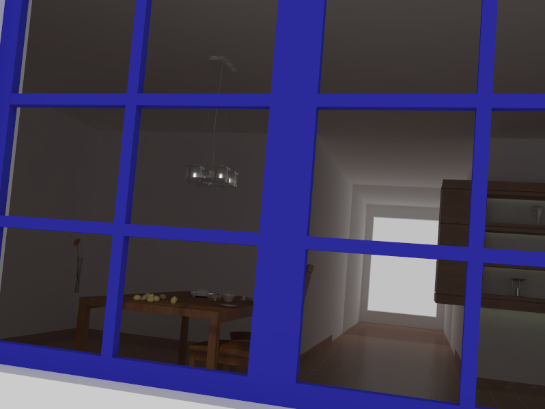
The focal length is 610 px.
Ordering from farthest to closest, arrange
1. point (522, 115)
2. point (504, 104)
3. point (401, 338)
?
point (401, 338)
point (522, 115)
point (504, 104)

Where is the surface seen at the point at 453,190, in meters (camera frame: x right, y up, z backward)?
(1.74, 0.14, -5.95)

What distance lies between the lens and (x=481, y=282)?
131 centimetres

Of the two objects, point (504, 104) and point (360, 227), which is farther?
point (360, 227)

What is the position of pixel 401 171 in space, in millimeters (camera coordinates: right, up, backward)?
(1815, 461, -8683)

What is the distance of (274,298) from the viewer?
141 cm

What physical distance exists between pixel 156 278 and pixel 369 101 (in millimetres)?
5863

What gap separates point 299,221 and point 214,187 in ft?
18.2

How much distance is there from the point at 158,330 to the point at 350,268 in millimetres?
4706

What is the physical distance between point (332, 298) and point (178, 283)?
270 centimetres

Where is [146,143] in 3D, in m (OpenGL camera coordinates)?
(-1.50, 0.72, -7.18)

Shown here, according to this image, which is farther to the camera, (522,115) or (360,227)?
(360,227)

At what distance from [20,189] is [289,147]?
16.9 ft

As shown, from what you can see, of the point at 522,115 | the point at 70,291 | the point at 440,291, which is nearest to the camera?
the point at 522,115

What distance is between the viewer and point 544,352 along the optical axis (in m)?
5.93

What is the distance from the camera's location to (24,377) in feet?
4.73

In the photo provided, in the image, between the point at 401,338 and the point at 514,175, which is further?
the point at 401,338

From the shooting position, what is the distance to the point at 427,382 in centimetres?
608

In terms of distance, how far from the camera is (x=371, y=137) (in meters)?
6.66

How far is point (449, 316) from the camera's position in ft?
34.2

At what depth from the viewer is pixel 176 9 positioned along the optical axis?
11.8ft

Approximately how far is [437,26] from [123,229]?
273 centimetres

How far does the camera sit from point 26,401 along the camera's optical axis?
143cm
